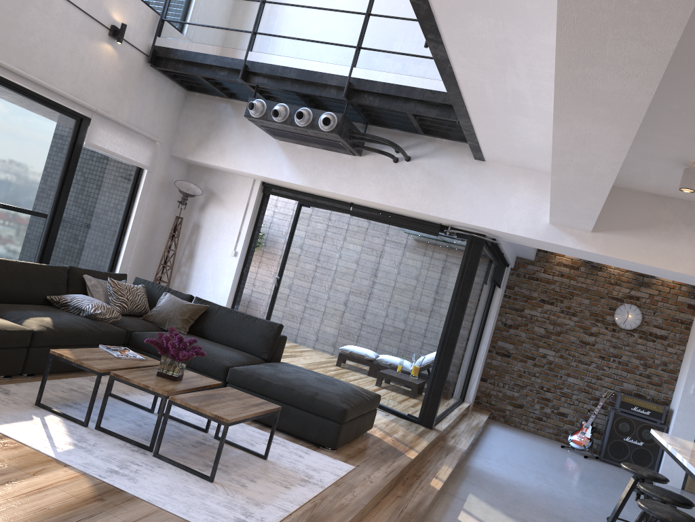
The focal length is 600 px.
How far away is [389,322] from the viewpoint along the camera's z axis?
6.62 metres

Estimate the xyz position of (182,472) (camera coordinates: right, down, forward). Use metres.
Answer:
(-0.89, 1.09, 3.26)

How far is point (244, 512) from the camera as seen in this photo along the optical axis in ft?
9.77

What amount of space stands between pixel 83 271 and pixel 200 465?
9.03 feet

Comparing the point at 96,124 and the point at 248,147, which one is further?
the point at 248,147

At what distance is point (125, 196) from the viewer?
21.2 feet

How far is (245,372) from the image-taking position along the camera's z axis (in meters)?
4.66

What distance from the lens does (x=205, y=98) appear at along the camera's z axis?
6.73 m

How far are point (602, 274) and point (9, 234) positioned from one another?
24.3 ft

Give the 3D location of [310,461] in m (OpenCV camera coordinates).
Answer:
(-0.25, 1.28, 4.04)

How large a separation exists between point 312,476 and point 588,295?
244 inches

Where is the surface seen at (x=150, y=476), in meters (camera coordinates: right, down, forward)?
(-1.01, 1.06, 3.08)

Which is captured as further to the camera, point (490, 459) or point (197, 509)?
point (490, 459)

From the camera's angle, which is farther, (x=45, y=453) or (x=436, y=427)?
(x=436, y=427)

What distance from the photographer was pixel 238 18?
582cm

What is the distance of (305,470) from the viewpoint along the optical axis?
382 centimetres

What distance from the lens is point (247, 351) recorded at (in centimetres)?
539

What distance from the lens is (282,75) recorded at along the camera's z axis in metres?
5.63

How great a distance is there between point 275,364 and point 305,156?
228 centimetres

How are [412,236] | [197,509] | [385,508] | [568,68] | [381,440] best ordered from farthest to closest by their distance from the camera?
[412,236]
[381,440]
[385,508]
[197,509]
[568,68]

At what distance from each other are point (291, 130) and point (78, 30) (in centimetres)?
203

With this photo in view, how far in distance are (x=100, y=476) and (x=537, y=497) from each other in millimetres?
4019

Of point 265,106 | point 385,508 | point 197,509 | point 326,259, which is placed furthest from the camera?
point 326,259
